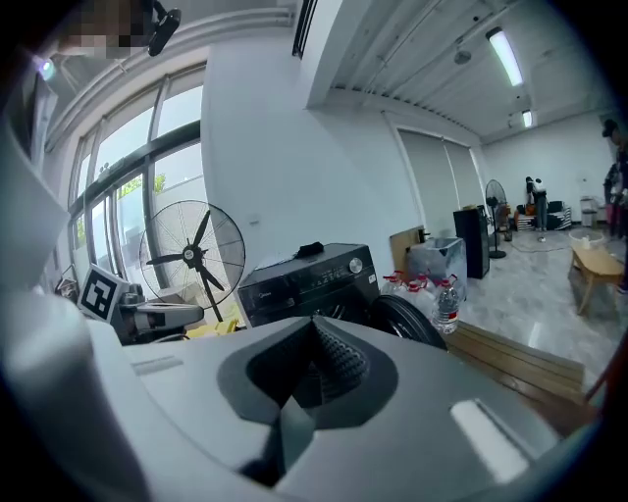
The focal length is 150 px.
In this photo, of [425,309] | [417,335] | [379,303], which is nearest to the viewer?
[417,335]

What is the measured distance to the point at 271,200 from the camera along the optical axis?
1.294 metres

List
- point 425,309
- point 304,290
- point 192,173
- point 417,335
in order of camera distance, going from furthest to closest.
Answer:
point 192,173 → point 425,309 → point 304,290 → point 417,335

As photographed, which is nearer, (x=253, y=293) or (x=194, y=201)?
(x=253, y=293)

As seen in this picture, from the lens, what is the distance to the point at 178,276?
2.831 ft

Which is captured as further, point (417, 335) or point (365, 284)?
point (365, 284)

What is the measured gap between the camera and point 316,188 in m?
1.390

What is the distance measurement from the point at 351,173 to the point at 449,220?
2241mm

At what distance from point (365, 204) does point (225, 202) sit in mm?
1398

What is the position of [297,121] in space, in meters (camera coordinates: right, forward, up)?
(-0.179, 1.311, 1.363)

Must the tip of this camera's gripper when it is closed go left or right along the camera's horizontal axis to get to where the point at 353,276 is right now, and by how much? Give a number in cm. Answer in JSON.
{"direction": "right", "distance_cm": 18.2}

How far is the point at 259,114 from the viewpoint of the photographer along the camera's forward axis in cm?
120.9

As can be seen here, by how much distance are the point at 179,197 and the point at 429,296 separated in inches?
103.48

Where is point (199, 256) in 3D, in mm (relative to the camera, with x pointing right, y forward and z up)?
(-811, 896, -65)

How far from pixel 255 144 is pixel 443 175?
3.137 metres

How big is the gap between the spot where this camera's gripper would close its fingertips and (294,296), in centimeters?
49.4

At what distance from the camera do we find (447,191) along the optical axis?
2.145m

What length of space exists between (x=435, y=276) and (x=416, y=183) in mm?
1250

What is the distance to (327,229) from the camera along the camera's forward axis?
1.429 metres

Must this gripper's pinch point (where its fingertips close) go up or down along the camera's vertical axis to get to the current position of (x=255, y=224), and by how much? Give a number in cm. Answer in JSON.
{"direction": "up", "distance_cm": 26.1}

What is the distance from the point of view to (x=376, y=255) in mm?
1570

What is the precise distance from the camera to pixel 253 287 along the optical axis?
538 mm

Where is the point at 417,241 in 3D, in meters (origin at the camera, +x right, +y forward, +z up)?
(1.313, 1.669, 0.071)

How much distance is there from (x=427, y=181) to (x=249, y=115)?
2.672m

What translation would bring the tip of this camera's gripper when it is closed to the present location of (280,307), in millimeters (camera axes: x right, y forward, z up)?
(-130, 454, -188)

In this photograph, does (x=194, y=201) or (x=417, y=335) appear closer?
(x=417, y=335)

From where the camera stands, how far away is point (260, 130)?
1.227m
